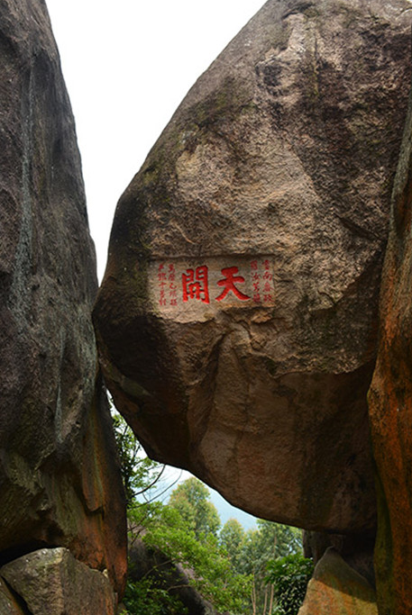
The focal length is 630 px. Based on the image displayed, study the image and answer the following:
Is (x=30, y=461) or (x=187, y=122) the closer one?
(x=30, y=461)

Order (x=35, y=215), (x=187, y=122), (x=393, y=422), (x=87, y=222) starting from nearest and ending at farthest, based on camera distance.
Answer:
(x=393, y=422) < (x=35, y=215) < (x=187, y=122) < (x=87, y=222)

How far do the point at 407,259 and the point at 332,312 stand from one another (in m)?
1.80

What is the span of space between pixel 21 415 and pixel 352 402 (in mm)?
3741

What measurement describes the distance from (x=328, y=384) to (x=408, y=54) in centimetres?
374

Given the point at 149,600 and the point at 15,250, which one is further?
the point at 149,600

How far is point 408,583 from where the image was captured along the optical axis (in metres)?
5.28

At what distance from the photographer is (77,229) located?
805 cm

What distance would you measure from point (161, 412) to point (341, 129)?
3.83 m

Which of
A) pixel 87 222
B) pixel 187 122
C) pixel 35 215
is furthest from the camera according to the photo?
pixel 87 222

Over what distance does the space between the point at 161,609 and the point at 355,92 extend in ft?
27.9

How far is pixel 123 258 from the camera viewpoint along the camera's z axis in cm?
729

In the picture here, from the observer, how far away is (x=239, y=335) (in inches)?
280

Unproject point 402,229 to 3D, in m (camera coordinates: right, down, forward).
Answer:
(1.72, -0.68, 5.61)

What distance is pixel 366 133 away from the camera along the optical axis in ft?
23.2

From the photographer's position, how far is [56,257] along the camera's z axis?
276 inches

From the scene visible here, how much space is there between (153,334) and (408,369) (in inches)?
121

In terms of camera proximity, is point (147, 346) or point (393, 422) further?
point (147, 346)

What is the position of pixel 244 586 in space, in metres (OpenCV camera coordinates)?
(0.73, 5.28, 11.76)

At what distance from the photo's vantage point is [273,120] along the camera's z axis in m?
7.26

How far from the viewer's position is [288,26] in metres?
7.58

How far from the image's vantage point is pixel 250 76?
7.44 metres

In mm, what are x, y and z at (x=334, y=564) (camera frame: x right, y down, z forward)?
(1492, 2995, 7298)
